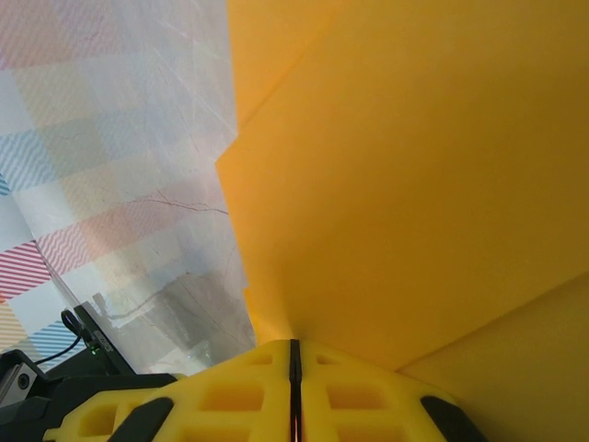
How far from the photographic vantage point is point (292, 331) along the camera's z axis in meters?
0.092

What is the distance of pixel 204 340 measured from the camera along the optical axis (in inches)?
6.03

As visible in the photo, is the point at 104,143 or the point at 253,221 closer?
the point at 253,221

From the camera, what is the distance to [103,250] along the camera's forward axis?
0.224 metres

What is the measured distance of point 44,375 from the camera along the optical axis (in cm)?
15.4

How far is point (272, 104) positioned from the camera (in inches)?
2.55

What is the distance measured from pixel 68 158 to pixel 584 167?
0.215 meters

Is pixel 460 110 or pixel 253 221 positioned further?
pixel 253 221

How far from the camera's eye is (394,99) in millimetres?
48

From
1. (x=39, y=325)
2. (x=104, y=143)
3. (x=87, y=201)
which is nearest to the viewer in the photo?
(x=104, y=143)

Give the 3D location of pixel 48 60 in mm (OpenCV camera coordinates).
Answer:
(-98, -66, 145)

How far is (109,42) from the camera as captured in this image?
10.1 centimetres

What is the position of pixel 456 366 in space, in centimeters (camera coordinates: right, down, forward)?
(2.8, 2.4, 6.0)

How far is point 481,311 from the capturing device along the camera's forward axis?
2.05 inches

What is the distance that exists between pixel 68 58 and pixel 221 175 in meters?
0.089

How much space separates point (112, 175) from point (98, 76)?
0.044 m

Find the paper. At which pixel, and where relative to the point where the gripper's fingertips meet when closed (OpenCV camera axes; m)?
(414,166), offset (0.016, -0.043, -0.043)

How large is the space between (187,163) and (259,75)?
4.1cm
